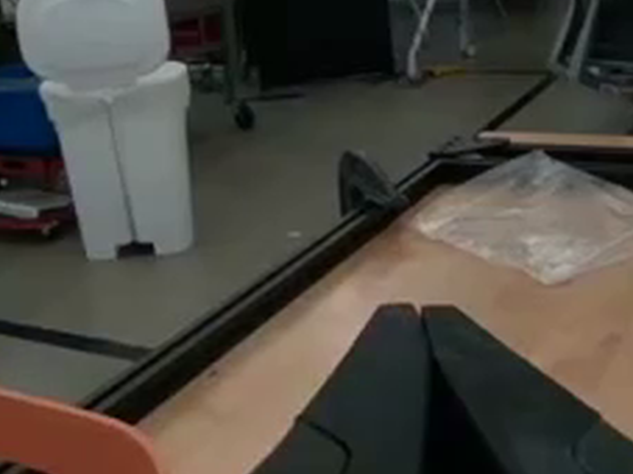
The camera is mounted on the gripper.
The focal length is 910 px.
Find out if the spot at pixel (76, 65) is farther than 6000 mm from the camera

no

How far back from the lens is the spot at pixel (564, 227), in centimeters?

68.1 cm, roughly.

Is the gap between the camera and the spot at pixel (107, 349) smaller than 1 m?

no

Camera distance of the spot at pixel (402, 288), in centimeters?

Somewhere near 61.8 cm.

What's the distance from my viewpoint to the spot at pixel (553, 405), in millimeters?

The depth is 77 mm.

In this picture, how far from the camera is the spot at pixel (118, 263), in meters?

The depth is 2.904 m.

